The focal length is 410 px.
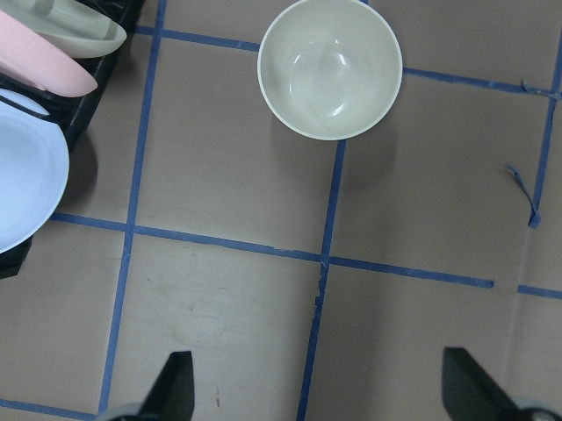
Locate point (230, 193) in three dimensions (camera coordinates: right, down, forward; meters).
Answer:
(-0.065, -0.023, 0.498)

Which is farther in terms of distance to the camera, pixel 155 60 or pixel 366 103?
pixel 155 60

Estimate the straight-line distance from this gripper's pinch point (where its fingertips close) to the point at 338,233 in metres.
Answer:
0.344

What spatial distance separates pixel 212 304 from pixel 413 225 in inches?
10.37

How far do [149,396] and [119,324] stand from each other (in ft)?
1.401

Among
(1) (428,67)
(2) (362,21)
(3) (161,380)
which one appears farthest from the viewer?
(1) (428,67)

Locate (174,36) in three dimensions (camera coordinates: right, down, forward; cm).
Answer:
(-13.2, -21.4, 49.4)

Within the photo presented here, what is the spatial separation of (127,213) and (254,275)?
0.172m

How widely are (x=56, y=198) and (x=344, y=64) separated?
35.7 centimetres

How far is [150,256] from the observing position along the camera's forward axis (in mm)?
499

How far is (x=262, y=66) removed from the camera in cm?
42.7

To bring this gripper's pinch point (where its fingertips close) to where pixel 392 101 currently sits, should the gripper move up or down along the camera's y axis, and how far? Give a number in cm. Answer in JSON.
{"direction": "up", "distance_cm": 17.3}

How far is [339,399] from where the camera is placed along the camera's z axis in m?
0.502

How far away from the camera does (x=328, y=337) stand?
50.0 cm

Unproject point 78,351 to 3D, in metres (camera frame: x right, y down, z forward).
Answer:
(-0.252, 0.172, 0.501)

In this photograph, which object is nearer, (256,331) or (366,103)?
(366,103)

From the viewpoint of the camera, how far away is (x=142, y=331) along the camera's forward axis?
19.72 inches

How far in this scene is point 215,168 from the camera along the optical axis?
0.497 metres

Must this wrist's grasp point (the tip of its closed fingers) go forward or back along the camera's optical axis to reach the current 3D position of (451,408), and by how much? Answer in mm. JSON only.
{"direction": "back", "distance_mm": 23}

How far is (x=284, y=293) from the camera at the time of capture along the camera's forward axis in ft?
1.640

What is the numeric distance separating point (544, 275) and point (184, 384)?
507mm

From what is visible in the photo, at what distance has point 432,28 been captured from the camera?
49.4 cm

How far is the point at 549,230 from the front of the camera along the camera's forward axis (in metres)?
0.496

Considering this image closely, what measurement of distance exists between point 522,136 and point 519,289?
18.8cm

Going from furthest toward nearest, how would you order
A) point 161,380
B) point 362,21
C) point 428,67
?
point 428,67, point 362,21, point 161,380

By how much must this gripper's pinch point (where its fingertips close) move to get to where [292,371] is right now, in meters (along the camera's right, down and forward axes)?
(-0.001, 0.139, 0.341)

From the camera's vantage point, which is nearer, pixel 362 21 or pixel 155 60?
pixel 362 21
